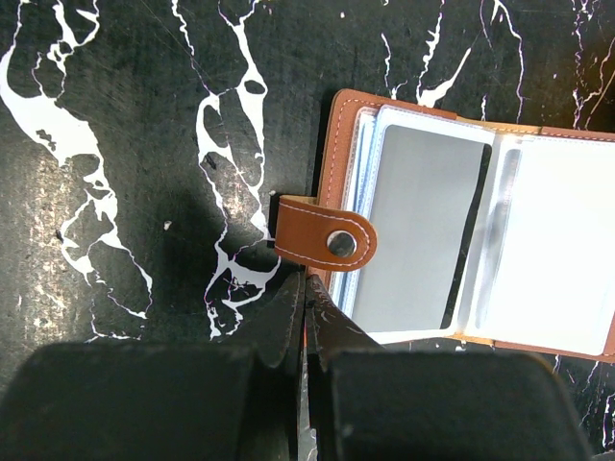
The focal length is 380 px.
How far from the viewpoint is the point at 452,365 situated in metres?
0.032

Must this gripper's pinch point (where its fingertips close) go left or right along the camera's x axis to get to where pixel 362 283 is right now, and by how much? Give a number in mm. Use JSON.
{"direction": "right", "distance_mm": 24}

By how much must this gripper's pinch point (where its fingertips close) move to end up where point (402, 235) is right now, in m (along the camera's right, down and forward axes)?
(0.040, -0.019, 0.003)

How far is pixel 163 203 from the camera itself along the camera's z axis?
5.04 inches

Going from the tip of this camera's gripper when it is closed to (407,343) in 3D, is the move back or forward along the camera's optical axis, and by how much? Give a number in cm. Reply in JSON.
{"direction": "forward", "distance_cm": 3.0}

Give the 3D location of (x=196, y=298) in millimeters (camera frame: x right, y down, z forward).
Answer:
(-42, 24, 139)

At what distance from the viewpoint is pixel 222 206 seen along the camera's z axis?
13.6 centimetres

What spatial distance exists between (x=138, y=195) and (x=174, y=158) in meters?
0.017

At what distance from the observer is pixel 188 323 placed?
139 mm

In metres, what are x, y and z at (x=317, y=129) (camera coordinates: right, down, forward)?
(0.003, -0.040, 0.143)

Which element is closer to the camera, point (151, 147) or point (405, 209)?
point (151, 147)

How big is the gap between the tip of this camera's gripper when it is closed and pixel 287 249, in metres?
0.020

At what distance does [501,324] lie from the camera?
0.567 ft

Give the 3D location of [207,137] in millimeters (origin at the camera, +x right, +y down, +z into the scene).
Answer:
(-35, -33, 129)

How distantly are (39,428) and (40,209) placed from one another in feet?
0.357

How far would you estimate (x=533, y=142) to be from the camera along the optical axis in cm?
15.6

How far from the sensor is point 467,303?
0.174 m

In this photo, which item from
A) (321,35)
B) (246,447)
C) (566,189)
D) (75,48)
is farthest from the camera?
(566,189)

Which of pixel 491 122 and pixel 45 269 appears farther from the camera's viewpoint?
pixel 491 122

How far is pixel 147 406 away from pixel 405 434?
21mm

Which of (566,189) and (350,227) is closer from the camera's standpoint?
(350,227)

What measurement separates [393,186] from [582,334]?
11.4 centimetres

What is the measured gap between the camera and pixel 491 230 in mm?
166

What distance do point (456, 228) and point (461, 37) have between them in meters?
0.082

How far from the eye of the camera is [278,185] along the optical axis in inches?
5.58

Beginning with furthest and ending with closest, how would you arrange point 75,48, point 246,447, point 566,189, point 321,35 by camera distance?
point 566,189 → point 321,35 → point 75,48 → point 246,447
